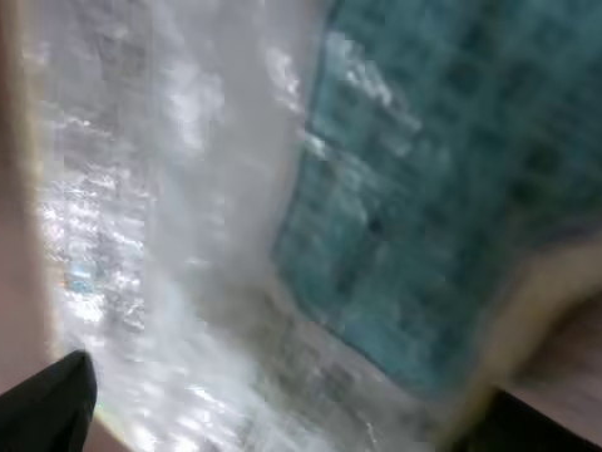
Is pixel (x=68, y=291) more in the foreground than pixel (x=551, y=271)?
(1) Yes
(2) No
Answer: (2)
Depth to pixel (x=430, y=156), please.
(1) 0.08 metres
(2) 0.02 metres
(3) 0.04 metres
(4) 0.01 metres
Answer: (1)
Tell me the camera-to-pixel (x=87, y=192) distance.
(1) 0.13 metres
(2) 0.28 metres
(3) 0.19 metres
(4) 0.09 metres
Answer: (1)
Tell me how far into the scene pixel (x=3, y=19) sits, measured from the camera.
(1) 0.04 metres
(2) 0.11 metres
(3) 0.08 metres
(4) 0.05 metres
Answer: (2)
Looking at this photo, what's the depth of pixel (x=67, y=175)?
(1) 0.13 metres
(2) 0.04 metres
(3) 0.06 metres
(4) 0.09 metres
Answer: (1)
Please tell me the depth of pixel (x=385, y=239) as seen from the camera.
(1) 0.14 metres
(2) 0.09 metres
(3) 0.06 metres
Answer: (2)
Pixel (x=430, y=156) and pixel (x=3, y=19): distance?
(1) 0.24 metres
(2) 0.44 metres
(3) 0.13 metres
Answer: (3)
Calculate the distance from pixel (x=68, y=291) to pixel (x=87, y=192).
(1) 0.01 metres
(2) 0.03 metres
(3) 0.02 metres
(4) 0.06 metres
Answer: (4)
